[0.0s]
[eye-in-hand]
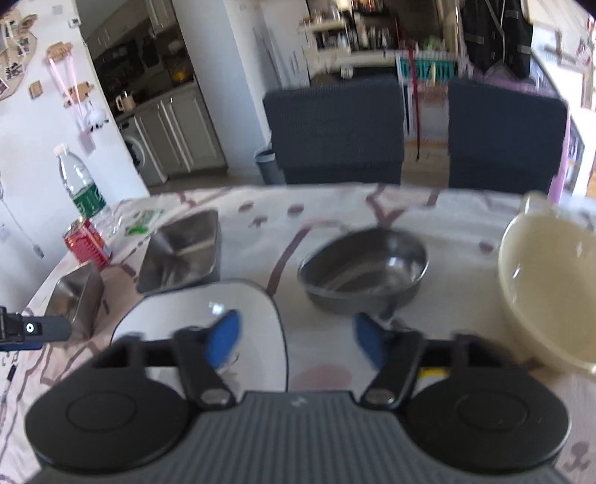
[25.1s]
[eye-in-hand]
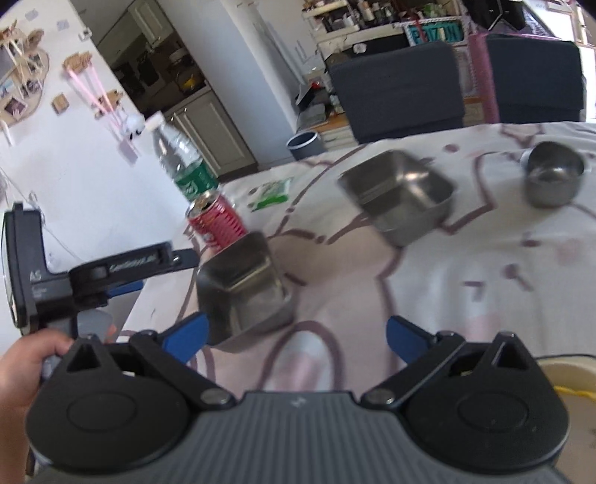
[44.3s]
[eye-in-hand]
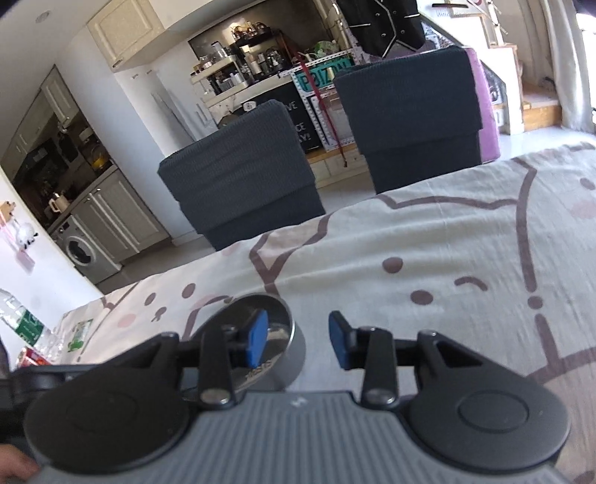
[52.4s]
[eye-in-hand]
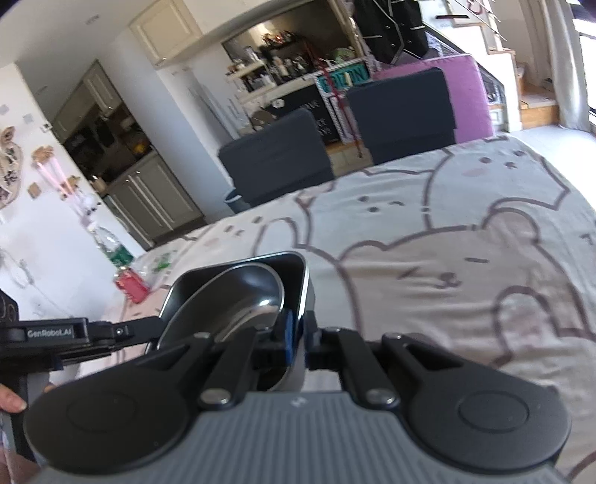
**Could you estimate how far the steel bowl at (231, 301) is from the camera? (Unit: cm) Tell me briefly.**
The depth is 20.1 cm.

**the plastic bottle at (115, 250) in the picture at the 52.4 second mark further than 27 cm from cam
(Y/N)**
Y

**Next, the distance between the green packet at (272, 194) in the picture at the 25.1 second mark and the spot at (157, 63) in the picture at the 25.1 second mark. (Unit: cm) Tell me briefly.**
Estimated: 274.1 cm.

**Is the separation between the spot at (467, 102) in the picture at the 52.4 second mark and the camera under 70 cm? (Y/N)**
N

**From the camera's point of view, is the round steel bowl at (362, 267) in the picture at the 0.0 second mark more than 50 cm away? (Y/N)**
N

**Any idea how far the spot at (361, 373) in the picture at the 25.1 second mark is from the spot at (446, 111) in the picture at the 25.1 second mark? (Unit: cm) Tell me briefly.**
About 81.9 cm, straight-line.

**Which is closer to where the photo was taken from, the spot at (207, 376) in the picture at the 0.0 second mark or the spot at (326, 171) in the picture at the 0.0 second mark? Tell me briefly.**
Looks like the spot at (207, 376) in the picture at the 0.0 second mark.

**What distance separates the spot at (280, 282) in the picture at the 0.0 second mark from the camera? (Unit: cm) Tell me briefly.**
Close to 30.1 cm.

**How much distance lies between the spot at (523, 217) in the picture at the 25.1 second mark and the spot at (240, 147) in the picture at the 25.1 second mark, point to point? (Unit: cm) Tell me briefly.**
Around 231.8 cm, point to point.

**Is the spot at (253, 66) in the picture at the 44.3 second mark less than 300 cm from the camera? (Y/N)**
Y

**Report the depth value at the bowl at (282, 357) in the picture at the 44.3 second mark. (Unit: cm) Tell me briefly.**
Looks like 17.1 cm.

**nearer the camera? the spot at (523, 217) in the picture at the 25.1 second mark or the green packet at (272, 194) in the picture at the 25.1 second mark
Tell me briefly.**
The closer one is the spot at (523, 217) in the picture at the 25.1 second mark.

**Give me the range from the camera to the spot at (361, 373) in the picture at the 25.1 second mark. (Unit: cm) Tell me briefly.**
Somewhere near 22.1 cm.

